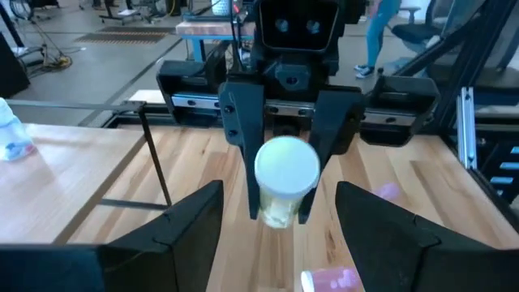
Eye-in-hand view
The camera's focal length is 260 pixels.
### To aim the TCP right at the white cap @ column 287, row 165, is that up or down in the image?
up

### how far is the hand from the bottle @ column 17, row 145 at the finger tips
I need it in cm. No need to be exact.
33 cm

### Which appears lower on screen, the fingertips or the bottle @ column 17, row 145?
the fingertips

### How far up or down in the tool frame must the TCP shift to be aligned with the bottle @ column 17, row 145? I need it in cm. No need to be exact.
4 cm down

